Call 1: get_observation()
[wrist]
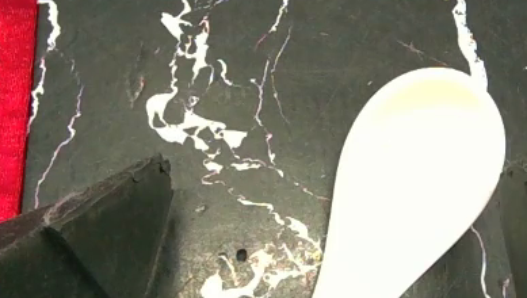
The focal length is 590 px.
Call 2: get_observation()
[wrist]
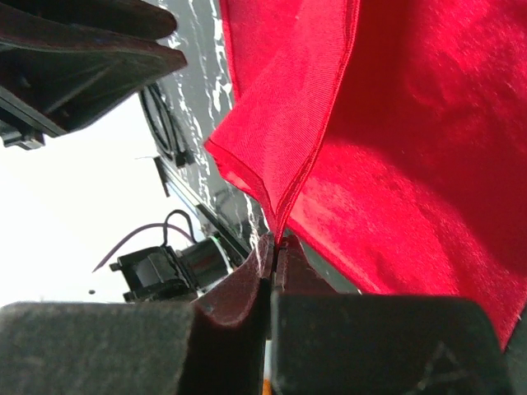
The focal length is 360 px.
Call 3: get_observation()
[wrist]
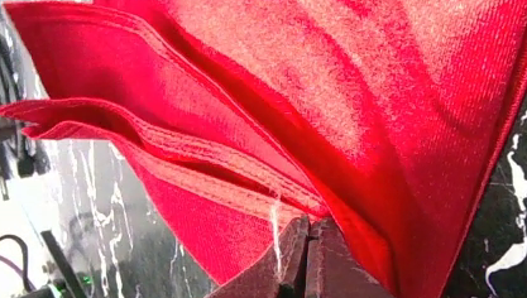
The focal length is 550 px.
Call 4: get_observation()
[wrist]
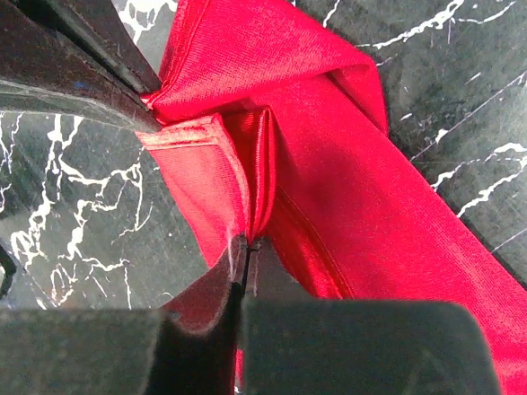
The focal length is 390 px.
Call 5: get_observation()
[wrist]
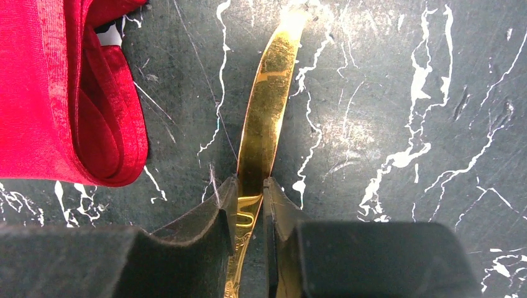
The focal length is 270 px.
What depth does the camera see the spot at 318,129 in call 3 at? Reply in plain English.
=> Its depth is about 5.9 inches.
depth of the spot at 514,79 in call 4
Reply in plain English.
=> Depth: 4.3 inches.
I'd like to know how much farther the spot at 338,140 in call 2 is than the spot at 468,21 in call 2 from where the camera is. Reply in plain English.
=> About 3.2 inches.
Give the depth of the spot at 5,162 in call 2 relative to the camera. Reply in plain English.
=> It's roughly 23.2 inches from the lens.
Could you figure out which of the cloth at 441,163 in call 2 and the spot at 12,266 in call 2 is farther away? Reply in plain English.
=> The spot at 12,266 in call 2 is deeper.
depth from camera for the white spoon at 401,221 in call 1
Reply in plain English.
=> I'd say 6.3 inches.
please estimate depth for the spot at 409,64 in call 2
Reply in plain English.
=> 5.3 inches from the camera.
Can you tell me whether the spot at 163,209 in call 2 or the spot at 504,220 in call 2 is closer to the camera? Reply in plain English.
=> The spot at 504,220 in call 2, by the look of it.
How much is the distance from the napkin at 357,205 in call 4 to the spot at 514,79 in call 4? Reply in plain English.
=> Straight line: 2.4 inches.
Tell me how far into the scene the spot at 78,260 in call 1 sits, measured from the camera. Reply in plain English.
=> About 4.3 inches from the camera.
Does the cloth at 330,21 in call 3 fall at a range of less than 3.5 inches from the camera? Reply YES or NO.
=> NO
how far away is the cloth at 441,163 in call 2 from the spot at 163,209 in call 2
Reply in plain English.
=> Around 27.3 inches.
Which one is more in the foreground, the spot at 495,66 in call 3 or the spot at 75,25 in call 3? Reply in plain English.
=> The spot at 495,66 in call 3, I think.
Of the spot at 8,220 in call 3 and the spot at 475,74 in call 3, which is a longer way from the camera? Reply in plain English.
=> It's the spot at 8,220 in call 3.
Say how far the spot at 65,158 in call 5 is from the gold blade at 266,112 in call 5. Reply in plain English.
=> Looks like 3.6 inches.
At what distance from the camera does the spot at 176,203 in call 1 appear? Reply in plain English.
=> I'd estimate 6.9 inches.
